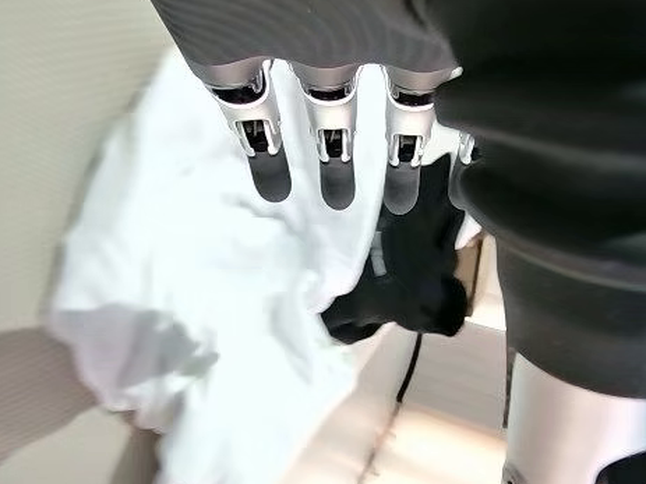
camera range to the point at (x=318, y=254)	30 cm
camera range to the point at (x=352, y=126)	14 cm
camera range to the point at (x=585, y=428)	6 cm
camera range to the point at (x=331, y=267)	30 cm
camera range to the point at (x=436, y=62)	9 cm
